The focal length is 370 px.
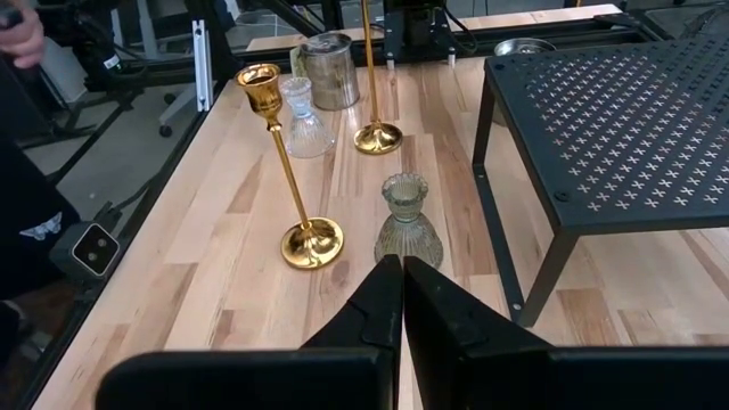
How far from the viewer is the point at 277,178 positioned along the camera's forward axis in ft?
1.58

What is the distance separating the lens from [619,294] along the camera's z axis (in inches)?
12.68

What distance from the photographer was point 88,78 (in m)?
0.73

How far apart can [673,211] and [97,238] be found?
0.49 meters

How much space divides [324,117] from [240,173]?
0.16m

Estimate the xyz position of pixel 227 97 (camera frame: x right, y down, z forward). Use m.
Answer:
(-0.253, -0.195, 0.649)

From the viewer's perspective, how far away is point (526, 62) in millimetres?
344

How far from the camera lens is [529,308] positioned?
28.6 centimetres

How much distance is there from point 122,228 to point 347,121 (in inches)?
12.77

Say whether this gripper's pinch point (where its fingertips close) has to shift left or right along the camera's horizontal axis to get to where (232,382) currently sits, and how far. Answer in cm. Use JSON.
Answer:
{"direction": "left", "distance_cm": 2.4}

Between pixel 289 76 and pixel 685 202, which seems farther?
pixel 289 76

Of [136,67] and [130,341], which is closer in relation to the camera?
[130,341]

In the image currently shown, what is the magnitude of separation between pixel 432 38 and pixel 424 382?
2.181 ft

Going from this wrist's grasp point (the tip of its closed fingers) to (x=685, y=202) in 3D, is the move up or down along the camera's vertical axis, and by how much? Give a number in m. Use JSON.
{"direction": "up", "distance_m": 0.022}

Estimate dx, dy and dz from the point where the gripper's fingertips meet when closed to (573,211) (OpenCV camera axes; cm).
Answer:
(11.0, -1.6, 10.8)

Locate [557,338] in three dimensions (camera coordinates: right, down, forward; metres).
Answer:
(0.154, 0.108, 0.301)

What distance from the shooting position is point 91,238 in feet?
1.23

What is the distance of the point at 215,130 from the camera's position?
0.58 m

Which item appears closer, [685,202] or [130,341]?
[685,202]

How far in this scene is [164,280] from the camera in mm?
383

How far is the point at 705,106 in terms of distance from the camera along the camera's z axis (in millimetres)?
271

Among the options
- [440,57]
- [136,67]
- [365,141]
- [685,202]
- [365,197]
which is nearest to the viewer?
[685,202]

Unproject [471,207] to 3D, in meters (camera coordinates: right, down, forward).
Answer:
(0.111, 0.000, 0.409)

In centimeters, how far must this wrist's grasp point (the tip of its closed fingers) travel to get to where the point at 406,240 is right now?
23.2

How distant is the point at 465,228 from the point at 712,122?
210 mm

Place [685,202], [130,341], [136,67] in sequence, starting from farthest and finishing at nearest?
[136,67] → [130,341] → [685,202]

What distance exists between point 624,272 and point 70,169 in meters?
2.51
